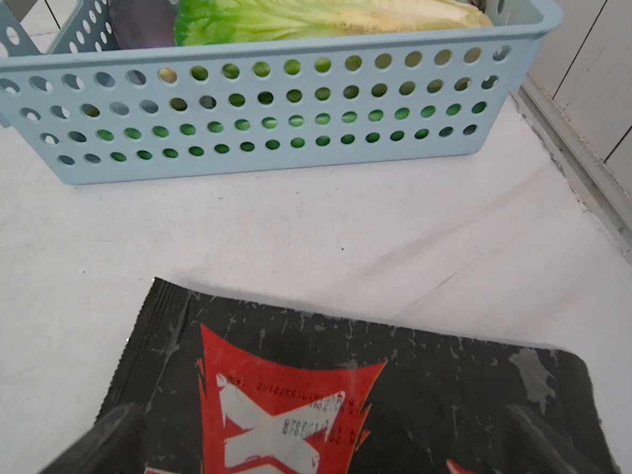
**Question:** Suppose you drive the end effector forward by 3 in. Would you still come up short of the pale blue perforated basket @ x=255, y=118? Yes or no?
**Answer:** yes

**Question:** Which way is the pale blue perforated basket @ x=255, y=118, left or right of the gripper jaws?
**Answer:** left

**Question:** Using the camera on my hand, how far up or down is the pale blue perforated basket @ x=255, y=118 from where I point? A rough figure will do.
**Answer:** 2 in up

